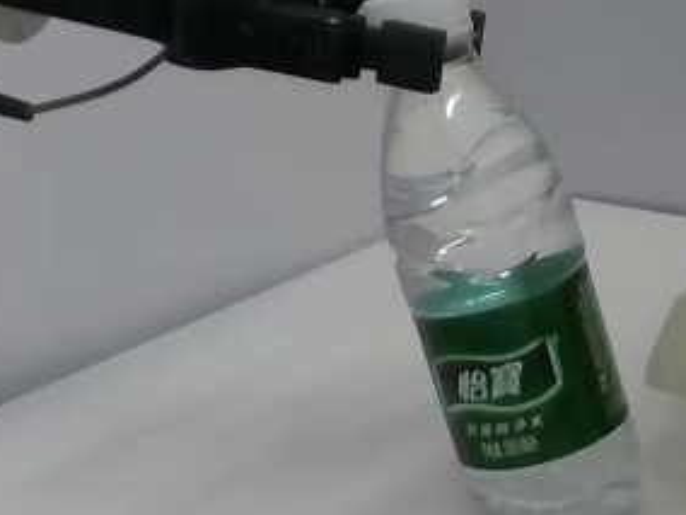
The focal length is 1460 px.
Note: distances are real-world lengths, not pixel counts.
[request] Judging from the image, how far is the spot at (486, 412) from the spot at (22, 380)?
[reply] 48.0 cm
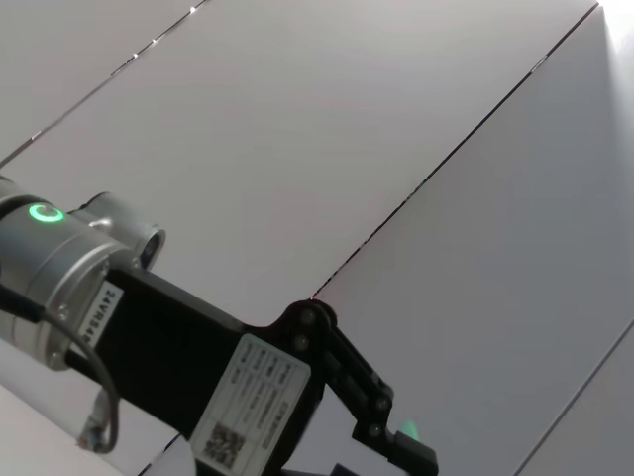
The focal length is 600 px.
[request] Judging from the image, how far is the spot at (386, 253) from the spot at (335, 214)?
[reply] 9.3 cm
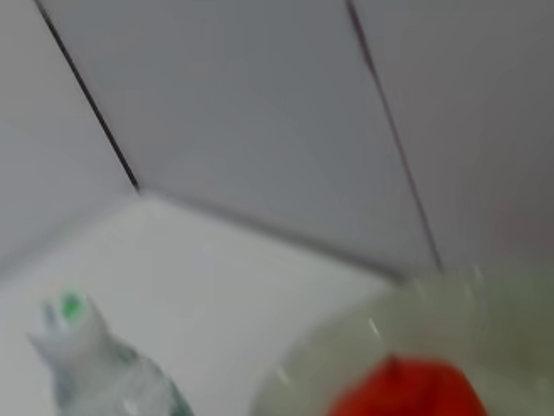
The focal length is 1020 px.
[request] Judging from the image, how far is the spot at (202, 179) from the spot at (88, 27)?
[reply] 15.0 cm
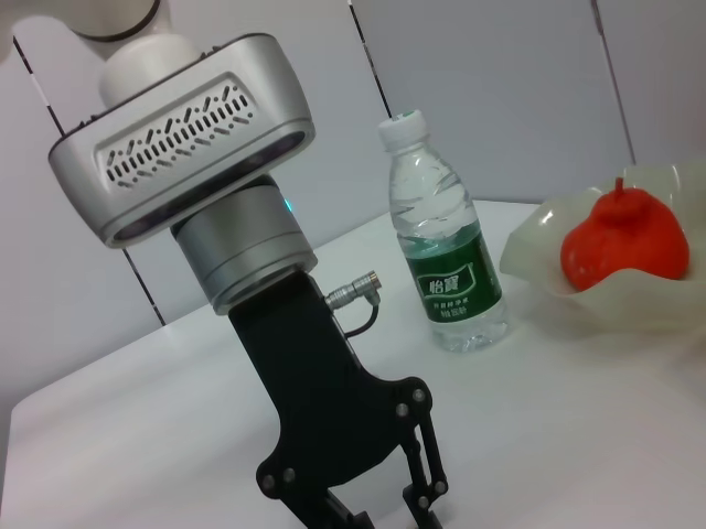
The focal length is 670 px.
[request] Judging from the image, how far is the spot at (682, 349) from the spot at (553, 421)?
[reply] 9.3 cm
